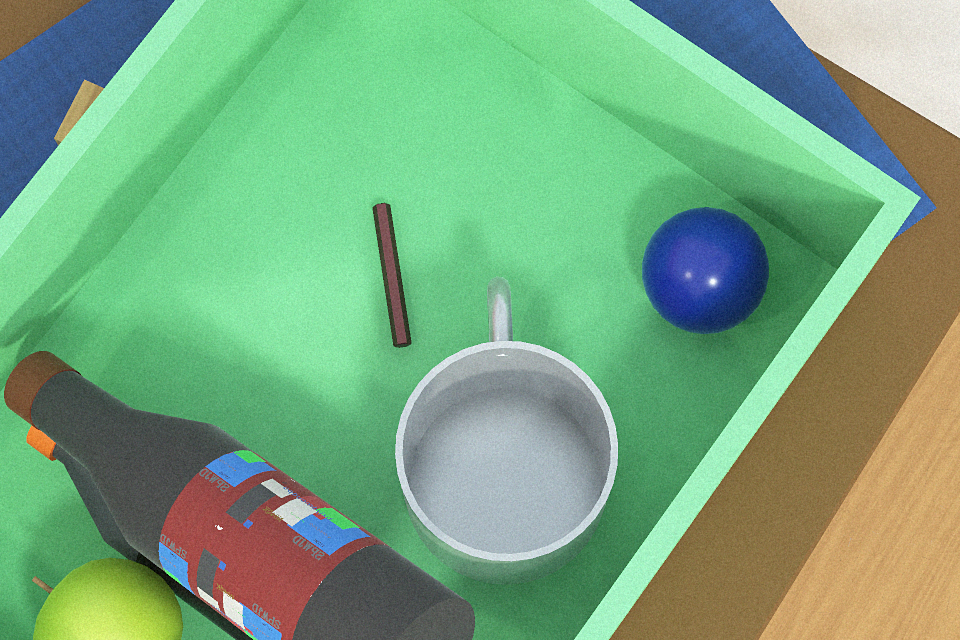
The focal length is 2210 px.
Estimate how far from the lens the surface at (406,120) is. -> 40.8 inches
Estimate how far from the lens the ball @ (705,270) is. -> 37.8 inches
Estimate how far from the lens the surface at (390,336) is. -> 39.9 inches
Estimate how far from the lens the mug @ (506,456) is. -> 39.2 inches
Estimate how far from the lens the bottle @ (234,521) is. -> 33.6 inches
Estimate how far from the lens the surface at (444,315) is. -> 39.9 inches
